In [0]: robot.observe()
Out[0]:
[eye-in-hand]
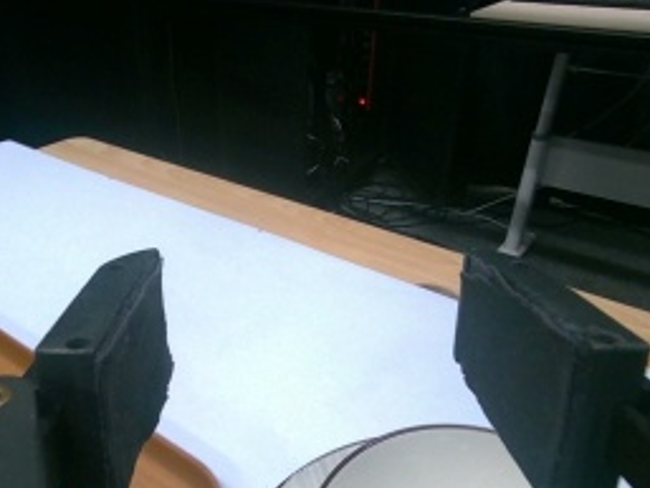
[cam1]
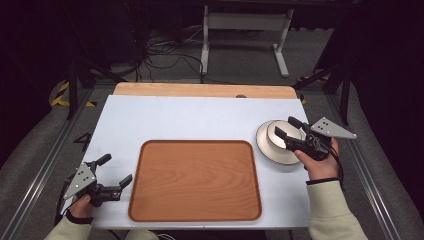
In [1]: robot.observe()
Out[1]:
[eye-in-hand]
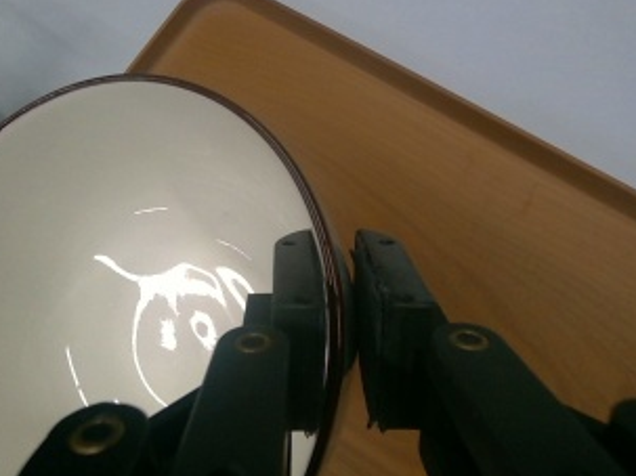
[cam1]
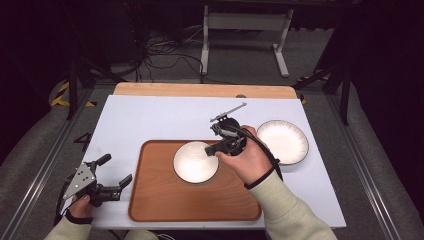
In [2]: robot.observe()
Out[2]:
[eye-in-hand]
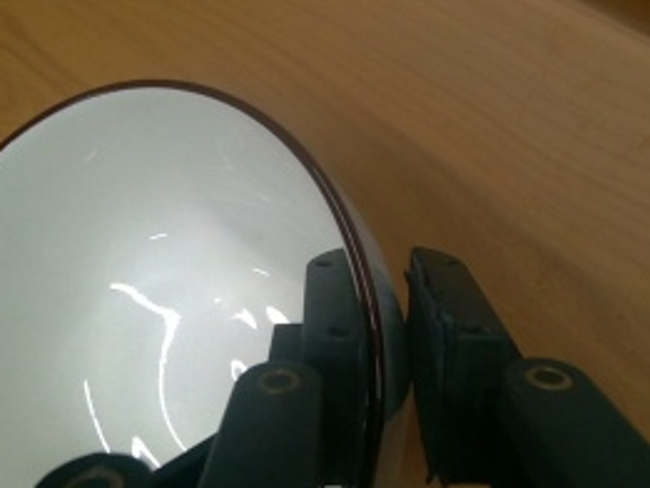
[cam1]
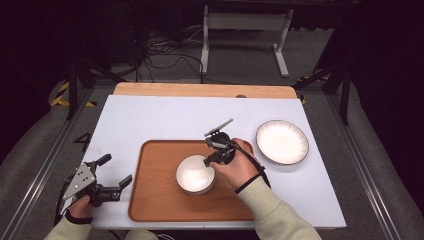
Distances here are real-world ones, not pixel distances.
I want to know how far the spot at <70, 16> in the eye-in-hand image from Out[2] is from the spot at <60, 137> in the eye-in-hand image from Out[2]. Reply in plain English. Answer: As the crow flies, the spot at <70, 16> in the eye-in-hand image from Out[2] to the spot at <60, 137> in the eye-in-hand image from Out[2] is 12 cm.
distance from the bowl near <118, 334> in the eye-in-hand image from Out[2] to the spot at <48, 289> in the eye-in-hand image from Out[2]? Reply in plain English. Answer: Taking depth into account, the bowl near <118, 334> in the eye-in-hand image from Out[2] and the spot at <48, 289> in the eye-in-hand image from Out[2] are 2 cm apart.
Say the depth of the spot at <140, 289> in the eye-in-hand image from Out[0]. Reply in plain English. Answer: The distance between the lens and the spot at <140, 289> in the eye-in-hand image from Out[0] is 8 cm.
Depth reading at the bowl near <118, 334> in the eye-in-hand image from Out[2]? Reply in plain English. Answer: Along the camera's viewing axis, the bowl near <118, 334> in the eye-in-hand image from Out[2] is 13 cm out.
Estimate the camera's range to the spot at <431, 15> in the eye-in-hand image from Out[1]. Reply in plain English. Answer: The spot at <431, 15> in the eye-in-hand image from Out[1] appears at a camera distance of 27 cm.
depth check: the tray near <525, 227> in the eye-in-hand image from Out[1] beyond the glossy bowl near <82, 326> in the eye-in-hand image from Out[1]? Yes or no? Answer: yes
